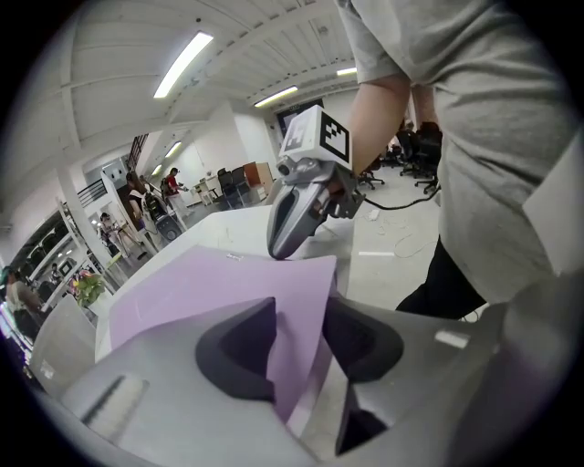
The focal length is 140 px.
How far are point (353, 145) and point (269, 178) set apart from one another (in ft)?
12.370

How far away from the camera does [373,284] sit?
0.946m

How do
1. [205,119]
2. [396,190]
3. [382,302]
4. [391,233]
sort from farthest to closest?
[205,119] > [396,190] > [391,233] > [382,302]

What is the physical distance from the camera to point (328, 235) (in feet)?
0.895

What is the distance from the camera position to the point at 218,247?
338mm

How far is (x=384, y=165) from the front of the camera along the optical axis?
3439mm

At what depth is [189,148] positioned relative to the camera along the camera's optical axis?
11.637 ft

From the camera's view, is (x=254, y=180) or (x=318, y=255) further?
(x=254, y=180)

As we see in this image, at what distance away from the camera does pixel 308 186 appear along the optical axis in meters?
0.164

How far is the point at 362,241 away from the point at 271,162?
153.91 inches

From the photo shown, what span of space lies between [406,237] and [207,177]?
209.41 inches

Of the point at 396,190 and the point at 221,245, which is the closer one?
the point at 221,245

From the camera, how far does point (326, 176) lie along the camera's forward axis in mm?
148

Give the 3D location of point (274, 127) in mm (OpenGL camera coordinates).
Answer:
(-749, 3606, -4077)

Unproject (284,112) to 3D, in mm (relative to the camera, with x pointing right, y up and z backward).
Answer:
(-403, 4140, -3914)

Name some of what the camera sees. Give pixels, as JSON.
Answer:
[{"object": "top cover", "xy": [301, 301]}]

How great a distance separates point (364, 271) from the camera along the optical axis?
41.84 inches

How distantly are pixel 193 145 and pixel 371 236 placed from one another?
215.15 inches
